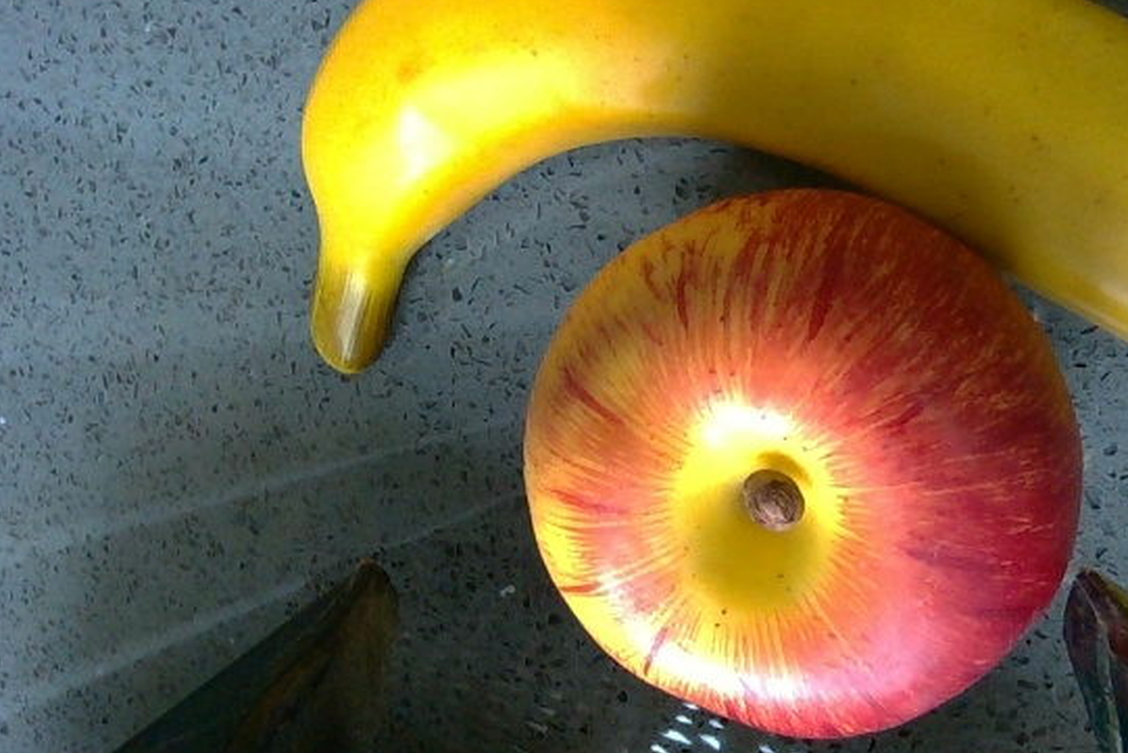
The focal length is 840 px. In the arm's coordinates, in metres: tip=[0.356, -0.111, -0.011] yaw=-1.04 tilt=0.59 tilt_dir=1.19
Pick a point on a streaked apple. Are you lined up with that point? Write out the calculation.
Streaked apple: at (801, 466)
Spot straight below the gripper: (725, 592)
Error right in the image ≈ 0.008 m
Error up in the image ≈ 0.016 m
Image right, in the arm's axes = (cos(yaw), sin(yaw)) = (cos(-1.04), sin(-1.04)) = (0.506, -0.862)
Image up, in the arm's axes = (-sin(yaw), cos(yaw)) = (0.862, 0.506)
Move = error right * image right + error up * image up = 0.008 * (0.506, -0.862) + 0.016 * (0.862, 0.506) = (0.018, 0.001) m
Target = tip + move = (0.356, -0.111) + (0.018, 0.001) = (0.374, -0.110) m
Distance to move = sqrt(0.018^2 + 0.001^2) = 0.018 m
Lined up (within 0.02 m)? 0.018 < 0.02, so yes
